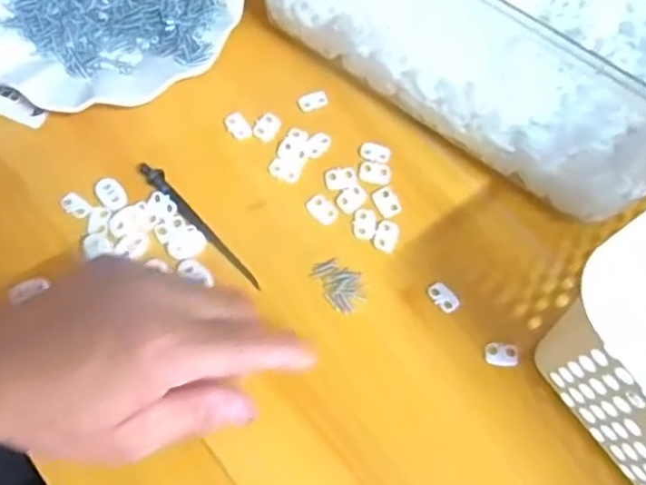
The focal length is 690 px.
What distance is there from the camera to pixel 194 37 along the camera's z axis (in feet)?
1.451

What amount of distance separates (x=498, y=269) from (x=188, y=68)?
22.7 centimetres

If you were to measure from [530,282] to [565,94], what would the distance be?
0.378 ft

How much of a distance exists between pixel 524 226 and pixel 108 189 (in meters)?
0.255

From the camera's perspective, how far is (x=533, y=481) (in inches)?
14.51

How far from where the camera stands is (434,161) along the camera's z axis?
17.25 inches

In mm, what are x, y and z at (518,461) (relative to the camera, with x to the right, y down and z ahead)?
(105, 117, 373)

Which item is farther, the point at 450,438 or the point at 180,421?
the point at 450,438

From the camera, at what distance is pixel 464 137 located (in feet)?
1.371

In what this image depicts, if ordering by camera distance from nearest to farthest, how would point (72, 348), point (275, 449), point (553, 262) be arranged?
point (72, 348) → point (275, 449) → point (553, 262)

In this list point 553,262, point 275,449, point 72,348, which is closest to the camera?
point 72,348

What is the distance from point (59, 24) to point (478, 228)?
30.2cm

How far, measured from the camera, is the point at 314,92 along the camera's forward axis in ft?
1.486

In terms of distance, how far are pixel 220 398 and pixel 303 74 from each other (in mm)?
241

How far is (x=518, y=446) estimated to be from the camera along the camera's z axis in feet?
1.232

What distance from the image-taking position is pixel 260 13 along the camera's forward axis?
1.593 feet

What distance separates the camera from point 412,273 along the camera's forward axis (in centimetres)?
40.8

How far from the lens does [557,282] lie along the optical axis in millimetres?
413

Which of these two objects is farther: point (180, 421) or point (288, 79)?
point (288, 79)

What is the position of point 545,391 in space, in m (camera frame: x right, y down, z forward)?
(0.124, 0.083, 0.388)

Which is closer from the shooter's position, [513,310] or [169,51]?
[513,310]

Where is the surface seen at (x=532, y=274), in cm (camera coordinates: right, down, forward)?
(12.5, 1.9, 41.5)

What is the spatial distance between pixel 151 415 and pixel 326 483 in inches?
4.74
